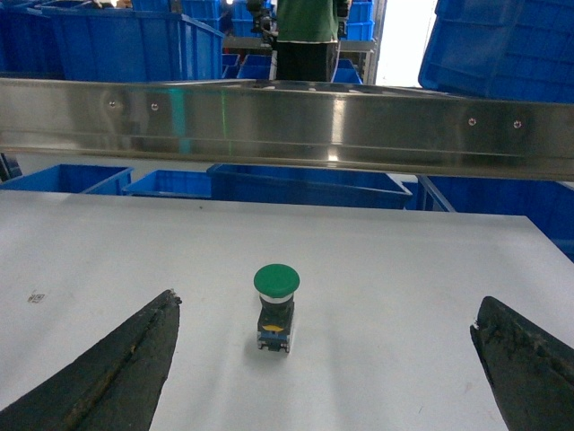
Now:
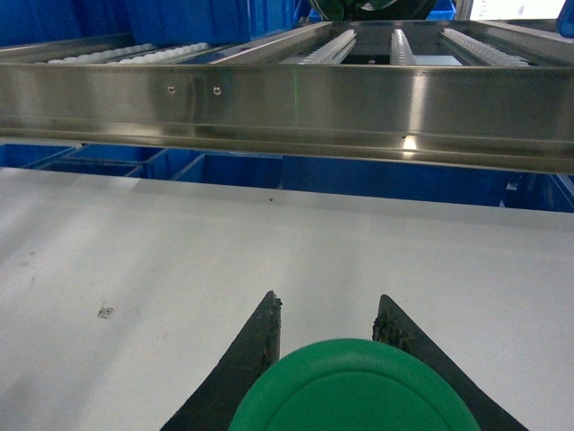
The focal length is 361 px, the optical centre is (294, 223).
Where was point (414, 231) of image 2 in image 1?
[324, 227]
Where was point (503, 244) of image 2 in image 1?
[393, 234]
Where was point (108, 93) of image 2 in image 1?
[49, 106]
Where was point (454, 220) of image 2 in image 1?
[355, 219]
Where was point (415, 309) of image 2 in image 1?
[325, 279]
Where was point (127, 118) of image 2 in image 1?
[66, 130]
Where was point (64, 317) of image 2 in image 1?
out of view
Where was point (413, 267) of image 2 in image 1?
[323, 251]
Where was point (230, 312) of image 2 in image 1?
[163, 290]
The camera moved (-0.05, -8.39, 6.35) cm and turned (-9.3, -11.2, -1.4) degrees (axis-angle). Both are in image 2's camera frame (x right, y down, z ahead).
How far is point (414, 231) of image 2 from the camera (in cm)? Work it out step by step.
Match in image 1: (324, 227)
Lens distortion: small
Without the rotation = (324, 227) rotated by (9.3, 11.2, 1.4) degrees = (399, 169)
Disparity in y = 169 - 231 = -62 px
Pixels from centre = 169 - 223 = -54 px
Depth = (focal length × move down - pixels from centre × move ahead) / disparity = (361 × (-8.39) - (-54) × 6.35) / (-62) = (-3028.79 - (-342.9)) / (-62) = -2685.89 / (-62) = 43.3 cm
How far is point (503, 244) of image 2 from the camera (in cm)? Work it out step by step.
Match in image 1: (393, 234)
Lens distortion: small
Without the rotation = (393, 234) rotated by (9.3, 11.2, 1.4) degrees = (476, 177)
Disparity in y = 177 - 244 = -67 px
Pixels from centre = 177 - 223 = -46 px
Depth = (focal length × move down - pixels from centre × move ahead) / disparity = (361 × (-8.39) - (-46) × 6.35) / (-67) = (-3028.79 - (-292.1)) / (-67) = -2736.69 / (-67) = 40.8 cm
